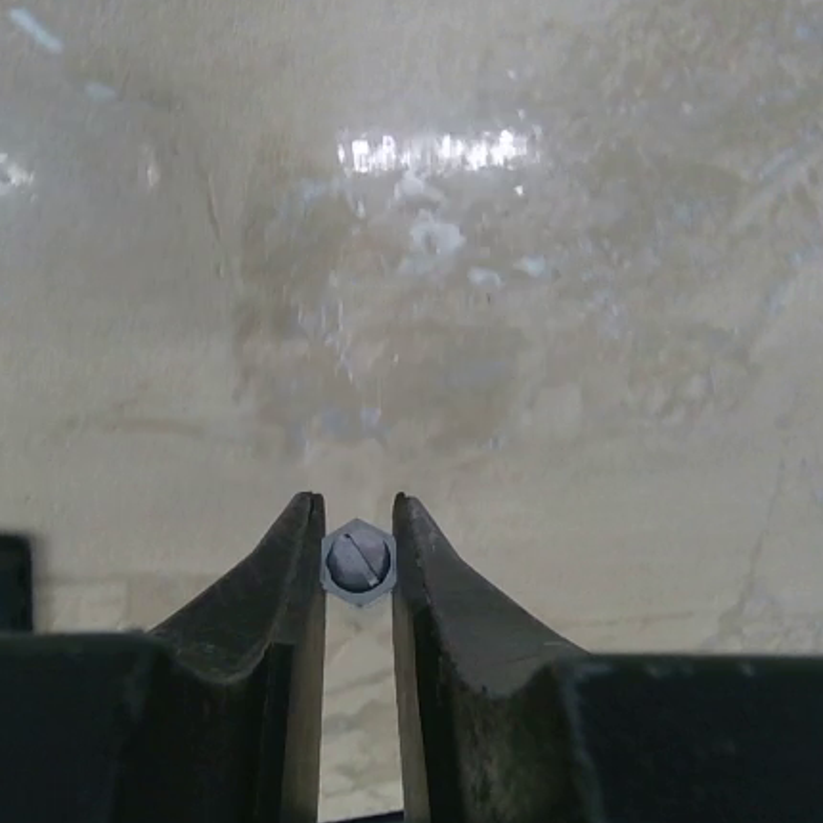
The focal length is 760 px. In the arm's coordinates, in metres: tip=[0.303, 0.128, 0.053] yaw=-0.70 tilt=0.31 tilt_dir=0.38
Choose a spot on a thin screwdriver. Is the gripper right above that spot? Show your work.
Thin screwdriver: pixel (356, 563)
Where the gripper would land: (333, 380)
Offset right in the image ≈ -0.004 m
Offset up in the image ≈ 0.009 m (measured parallel to the ground, though from here the point appears below the landing spot)
Image right, in the arm's axes = (cos(yaw), sin(yaw)) = (cos(-0.70), sin(-0.70)) = (0.765, -0.644)
Image up, in the arm's axes = (-sin(yaw), cos(yaw)) = (0.644, 0.765)
Move = offset right * image right + offset up * image up = -0.004 * (0.765, -0.644) + 0.009 * (0.644, 0.765) = (0.003, 0.009) m
Goal = tip + move = (0.303, 0.128) + (0.003, 0.009) = (0.306, 0.137) m
Distance to move = sqrt(0.003^2 + 0.009^2) = 0.009 m
Lined up (within 0.02 m)? 0.009 < 0.02, so yes
